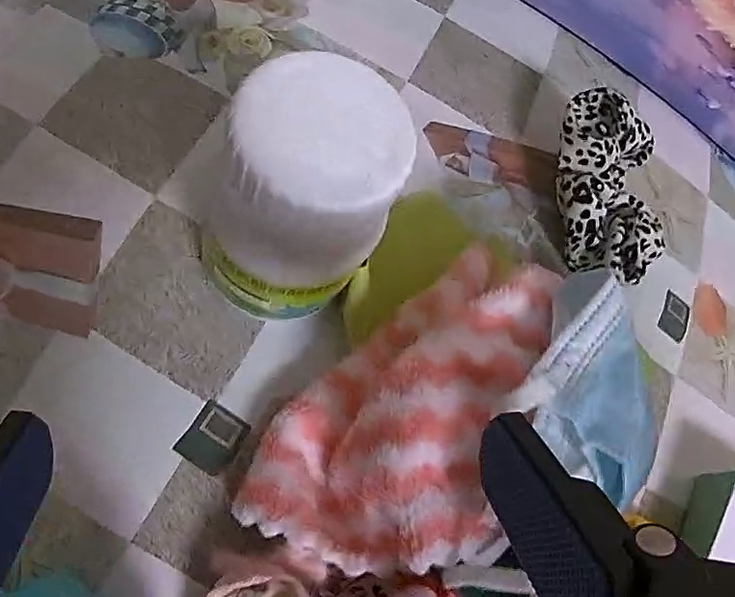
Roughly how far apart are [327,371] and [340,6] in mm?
197

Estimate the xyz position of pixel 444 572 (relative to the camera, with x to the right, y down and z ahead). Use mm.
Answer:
(27, 85, 171)

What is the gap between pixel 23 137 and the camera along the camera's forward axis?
224mm

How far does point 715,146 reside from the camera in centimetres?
35.5

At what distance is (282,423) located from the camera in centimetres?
20.9

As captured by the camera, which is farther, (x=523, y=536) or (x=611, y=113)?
(x=611, y=113)

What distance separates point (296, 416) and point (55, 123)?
0.549ft

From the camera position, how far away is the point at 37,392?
0.650ft

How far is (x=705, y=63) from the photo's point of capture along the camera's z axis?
31.8 cm

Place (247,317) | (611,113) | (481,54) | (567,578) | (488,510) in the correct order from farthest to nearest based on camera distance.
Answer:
(481,54) → (611,113) → (247,317) → (488,510) → (567,578)

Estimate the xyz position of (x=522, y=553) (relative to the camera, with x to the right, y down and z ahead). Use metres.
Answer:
(0.030, 0.046, 0.099)

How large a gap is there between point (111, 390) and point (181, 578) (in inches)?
3.02

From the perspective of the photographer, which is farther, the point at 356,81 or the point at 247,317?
the point at 247,317

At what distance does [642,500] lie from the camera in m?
0.260

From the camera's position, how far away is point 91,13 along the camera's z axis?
25.2 cm

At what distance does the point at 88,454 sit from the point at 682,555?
7.72 inches

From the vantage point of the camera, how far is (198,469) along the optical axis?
0.209 m

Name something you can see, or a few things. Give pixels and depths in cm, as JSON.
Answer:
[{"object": "checked tablecloth", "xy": [111, 117], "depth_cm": 23.9}]
